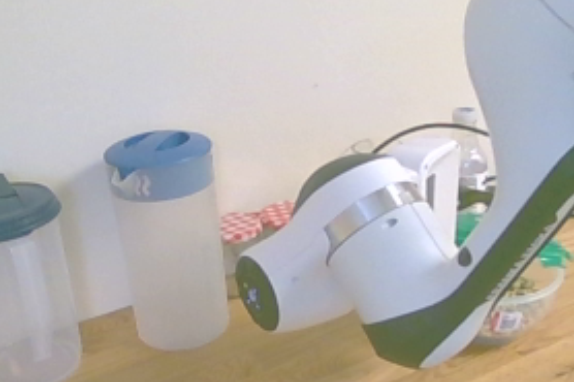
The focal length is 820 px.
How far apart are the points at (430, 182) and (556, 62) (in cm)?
33.2
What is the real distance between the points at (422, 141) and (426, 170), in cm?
3.1
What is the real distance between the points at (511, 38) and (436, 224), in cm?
19.9
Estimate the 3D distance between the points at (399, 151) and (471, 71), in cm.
27.3
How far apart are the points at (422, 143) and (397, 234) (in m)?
0.187
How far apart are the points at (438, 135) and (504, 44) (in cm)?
32.5
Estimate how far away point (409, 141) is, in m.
0.787
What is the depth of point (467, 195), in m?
0.846
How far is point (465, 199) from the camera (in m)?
0.845
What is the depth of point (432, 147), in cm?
76.9
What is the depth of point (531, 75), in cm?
47.1
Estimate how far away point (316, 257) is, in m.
0.650
